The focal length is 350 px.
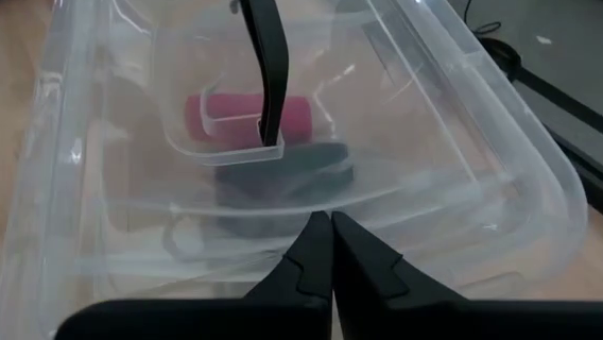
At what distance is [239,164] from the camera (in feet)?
0.964

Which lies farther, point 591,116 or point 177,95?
point 591,116

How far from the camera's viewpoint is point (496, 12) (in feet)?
5.327

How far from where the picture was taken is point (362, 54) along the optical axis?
0.377 m

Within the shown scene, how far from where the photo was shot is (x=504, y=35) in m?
1.539

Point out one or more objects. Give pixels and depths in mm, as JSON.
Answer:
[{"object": "bandage", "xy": [247, 120], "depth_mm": 302}]

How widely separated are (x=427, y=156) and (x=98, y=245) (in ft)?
0.911

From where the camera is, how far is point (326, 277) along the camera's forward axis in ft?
0.214

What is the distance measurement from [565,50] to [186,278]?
5.982 ft

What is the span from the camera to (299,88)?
1.131 ft

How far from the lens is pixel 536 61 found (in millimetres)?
1455

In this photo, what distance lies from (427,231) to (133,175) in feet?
0.806

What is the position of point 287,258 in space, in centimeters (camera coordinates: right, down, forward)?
(-0.3, 1.9, 7.4)

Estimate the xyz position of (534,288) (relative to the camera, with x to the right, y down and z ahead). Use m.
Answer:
(0.170, 0.087, 0.252)

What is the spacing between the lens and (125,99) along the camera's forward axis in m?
0.333

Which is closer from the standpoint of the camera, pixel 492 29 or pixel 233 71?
pixel 233 71

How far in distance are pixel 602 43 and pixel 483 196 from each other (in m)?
1.745

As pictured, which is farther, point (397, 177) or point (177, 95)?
point (177, 95)
